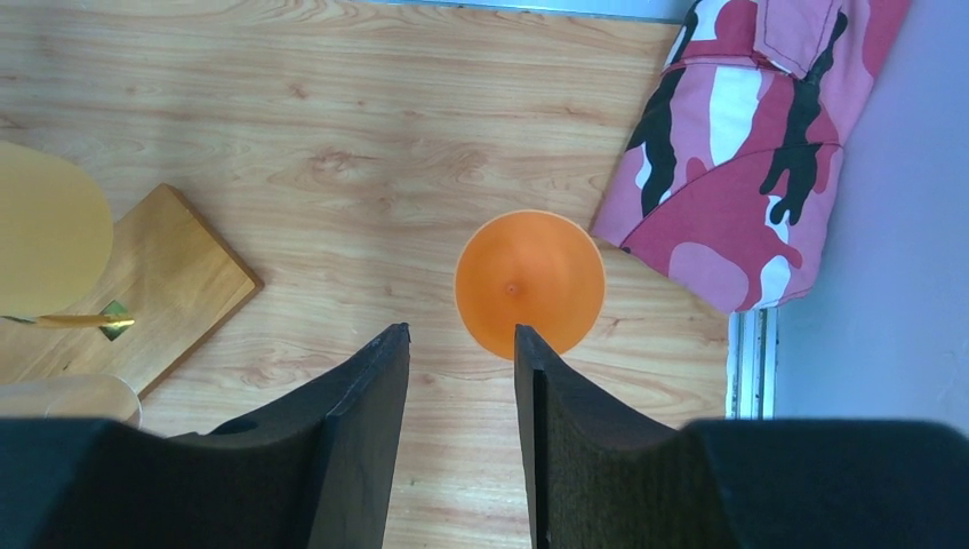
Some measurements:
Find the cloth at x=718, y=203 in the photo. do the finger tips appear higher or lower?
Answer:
Lower
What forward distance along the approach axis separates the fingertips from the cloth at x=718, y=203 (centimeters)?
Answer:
20.5 cm
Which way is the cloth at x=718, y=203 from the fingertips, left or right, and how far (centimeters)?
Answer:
Right by 19.0 cm
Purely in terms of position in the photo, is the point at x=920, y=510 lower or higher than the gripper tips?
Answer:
Lower
